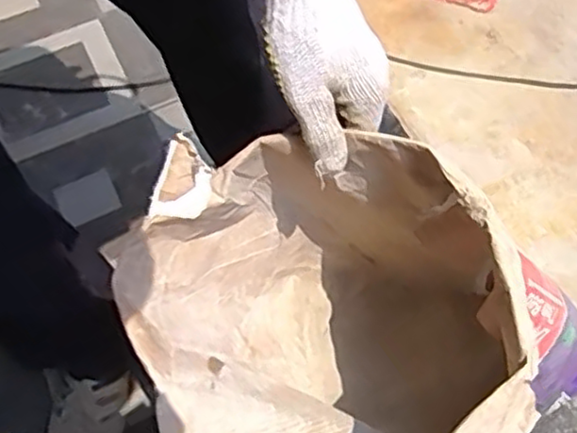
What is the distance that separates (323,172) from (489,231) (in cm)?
13.1

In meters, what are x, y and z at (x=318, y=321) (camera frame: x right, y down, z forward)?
(0.037, 0.119, 0.776)

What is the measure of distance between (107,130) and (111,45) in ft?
0.596

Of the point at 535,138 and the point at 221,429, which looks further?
the point at 535,138

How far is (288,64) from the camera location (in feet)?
1.454

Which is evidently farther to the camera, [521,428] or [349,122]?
[349,122]

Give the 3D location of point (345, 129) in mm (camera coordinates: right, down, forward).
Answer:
(42, -60, 476)

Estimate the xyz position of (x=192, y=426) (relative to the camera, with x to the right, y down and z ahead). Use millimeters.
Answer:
(-60, 143, 482)

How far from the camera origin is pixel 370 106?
1.502ft

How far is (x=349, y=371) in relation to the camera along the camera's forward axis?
80.8 centimetres

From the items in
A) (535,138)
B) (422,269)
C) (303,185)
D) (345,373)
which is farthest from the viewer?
(535,138)

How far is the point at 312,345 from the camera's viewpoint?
2.465 ft

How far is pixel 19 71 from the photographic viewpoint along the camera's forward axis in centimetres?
127.0

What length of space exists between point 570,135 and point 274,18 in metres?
0.809

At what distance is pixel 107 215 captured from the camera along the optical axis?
1.110m

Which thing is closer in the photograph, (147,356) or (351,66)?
(351,66)

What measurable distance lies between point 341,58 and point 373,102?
3.6 centimetres

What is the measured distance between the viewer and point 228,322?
2.130 ft

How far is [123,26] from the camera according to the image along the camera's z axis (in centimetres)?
130.4

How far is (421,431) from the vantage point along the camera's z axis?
2.525 feet

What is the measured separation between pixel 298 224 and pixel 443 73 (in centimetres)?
63.3

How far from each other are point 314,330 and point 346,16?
1.350 ft

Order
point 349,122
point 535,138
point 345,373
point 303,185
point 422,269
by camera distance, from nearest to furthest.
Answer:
point 349,122 < point 303,185 < point 422,269 < point 345,373 < point 535,138
